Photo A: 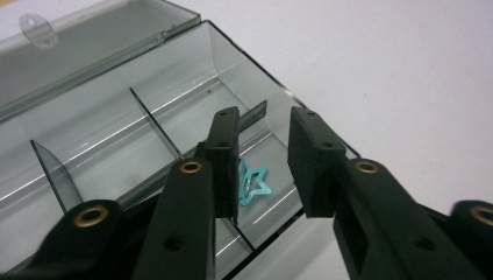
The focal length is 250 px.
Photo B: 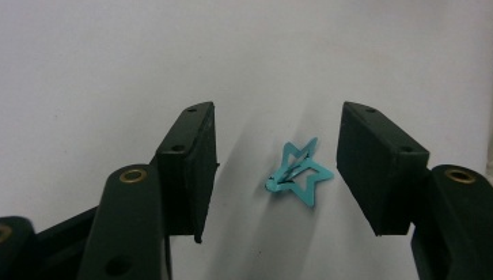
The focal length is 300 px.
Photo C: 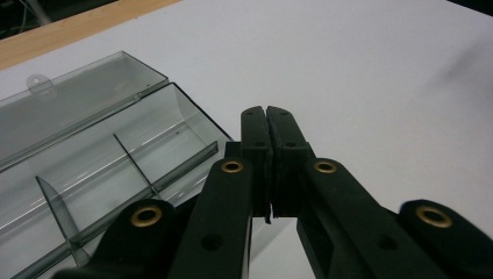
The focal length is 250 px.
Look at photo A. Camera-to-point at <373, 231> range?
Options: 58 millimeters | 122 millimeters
58 millimeters
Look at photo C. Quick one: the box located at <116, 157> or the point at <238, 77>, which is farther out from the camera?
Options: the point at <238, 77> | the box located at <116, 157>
the point at <238, 77>
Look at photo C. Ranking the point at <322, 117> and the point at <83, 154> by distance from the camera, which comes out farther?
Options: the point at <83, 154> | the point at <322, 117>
the point at <322, 117>
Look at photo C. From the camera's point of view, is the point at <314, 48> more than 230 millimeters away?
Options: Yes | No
Yes
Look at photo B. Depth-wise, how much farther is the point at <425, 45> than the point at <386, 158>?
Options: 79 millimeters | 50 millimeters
79 millimeters
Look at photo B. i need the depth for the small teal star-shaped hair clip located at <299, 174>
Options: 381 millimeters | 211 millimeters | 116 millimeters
116 millimeters
